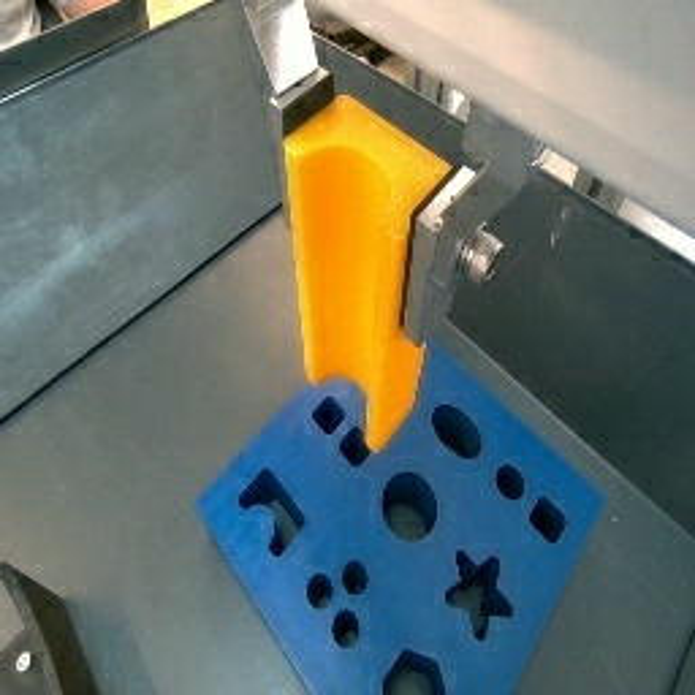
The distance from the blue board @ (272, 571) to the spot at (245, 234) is 35.1 cm.
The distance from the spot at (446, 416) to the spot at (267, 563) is 18.0 cm.
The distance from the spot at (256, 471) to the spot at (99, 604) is 15.6 cm.
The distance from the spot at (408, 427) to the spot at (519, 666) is 14.9 cm.
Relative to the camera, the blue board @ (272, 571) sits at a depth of 30.9 cm.
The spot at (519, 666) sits 27.7 cm from the camera.
